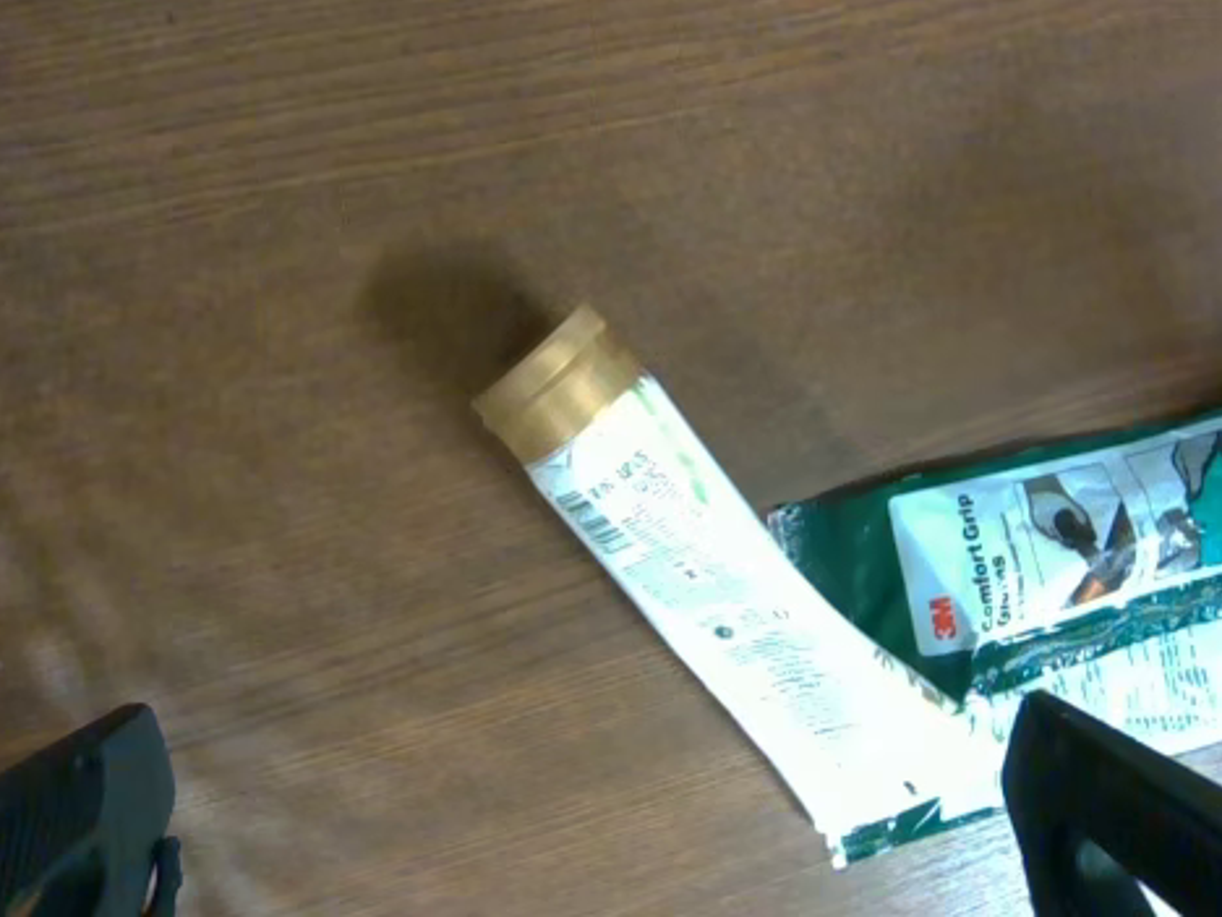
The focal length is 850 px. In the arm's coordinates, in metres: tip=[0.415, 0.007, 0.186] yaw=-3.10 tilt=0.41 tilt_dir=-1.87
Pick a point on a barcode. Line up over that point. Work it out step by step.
Barcode: at (604, 536)
Spot straight below the gripper: (510, 506)
Error right in the picture: about 0.026 m
Error up in the picture: about -0.004 m
Picture right, in the arm's axes = (cos(yaw), sin(yaw)) = (cos(-3.10), sin(-3.10)) = (-0.999, -0.042)
Picture up, in the arm's axes = (-sin(yaw), cos(yaw)) = (0.042, -0.999)
Move = error right * picture right + error up * picture up = 0.026 * (-0.999, -0.042) + (-0.004) * (0.042, -0.999) = (-0.026, 0.003) m
Target = tip + move = (0.415, 0.007) + (-0.026, 0.003) = (0.389, 0.010) m
Distance to move = sqrt((-0.026)^2 + 0.003^2) = 0.026 m
Lined up before the move (within 0.02 m)? 0.026 >= 0.02, so no
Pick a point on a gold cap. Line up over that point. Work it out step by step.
Gold cap: at (575, 372)
Spot straight below the gripper: (510, 506)
Error right in the picture: about 0.016 m
Error up in the picture: about 0.044 m
Picture right, in the arm's axes = (cos(yaw), sin(yaw)) = (cos(-3.10), sin(-3.10)) = (-0.999, -0.042)
Picture up, in the arm's axes = (-sin(yaw), cos(yaw)) = (0.042, -0.999)
Move = error right * picture right + error up * picture up = 0.016 * (-0.999, -0.042) + 0.044 * (0.042, -0.999) = (-0.014, -0.045) m
Target = tip + move = (0.415, 0.007) + (-0.014, -0.045) = (0.401, -0.038) m
Distance to move = sqrt((-0.014)^2 + (-0.045)^2) = 0.047 m
Lined up before the move (within 0.02 m)? 0.047 >= 0.02, so no
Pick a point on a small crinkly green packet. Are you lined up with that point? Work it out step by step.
Small crinkly green packet: at (1168, 573)
Spot straight below the gripper: (510, 506)
Error right in the picture: about 0.245 m
Error up in the picture: about -0.028 m
Picture right, in the arm's axes = (cos(yaw), sin(yaw)) = (cos(-3.10), sin(-3.10)) = (-0.999, -0.042)
Picture up, in the arm's axes = (-sin(yaw), cos(yaw)) = (0.042, -0.999)
Move = error right * picture right + error up * picture up = 0.245 * (-0.999, -0.042) + (-0.028) * (0.042, -0.999) = (-0.246, 0.018) m
Target = tip + move = (0.415, 0.007) + (-0.246, 0.018) = (0.169, 0.025) m
Distance to move = sqrt((-0.246)^2 + 0.018^2) = 0.247 m
Lined up (within 0.02 m)? 0.247 >= 0.02, so no
